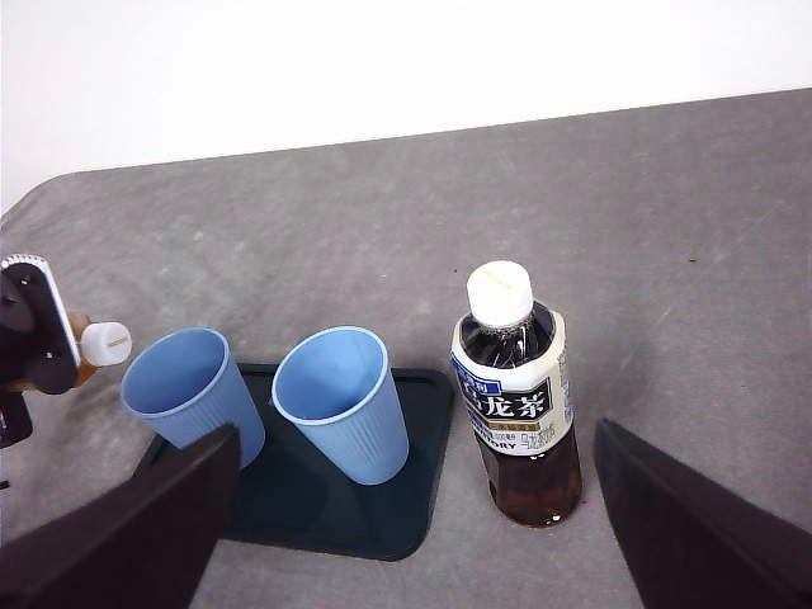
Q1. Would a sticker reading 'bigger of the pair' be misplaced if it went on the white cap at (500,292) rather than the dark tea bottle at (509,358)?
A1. Yes

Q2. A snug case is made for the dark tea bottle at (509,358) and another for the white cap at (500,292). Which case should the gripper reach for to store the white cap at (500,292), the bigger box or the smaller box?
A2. The smaller box

